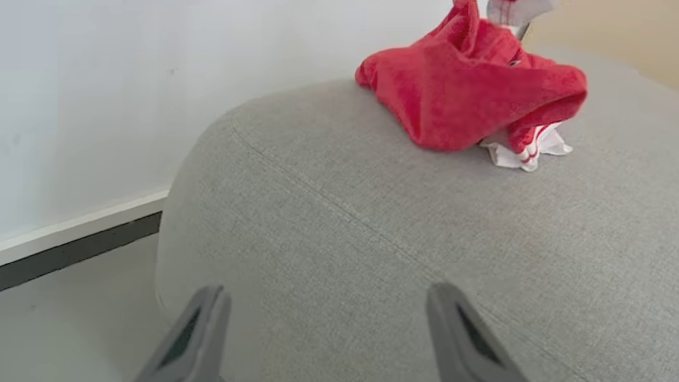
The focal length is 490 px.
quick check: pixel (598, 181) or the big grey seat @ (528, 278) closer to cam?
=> big grey seat @ (528, 278)
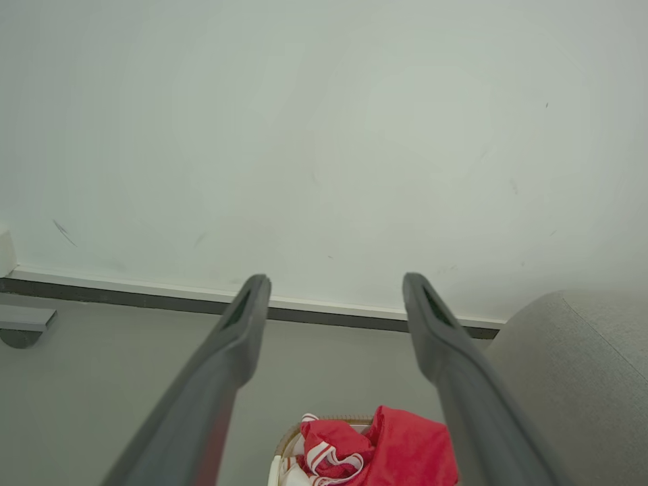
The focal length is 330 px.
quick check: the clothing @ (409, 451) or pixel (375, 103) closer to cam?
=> clothing @ (409, 451)
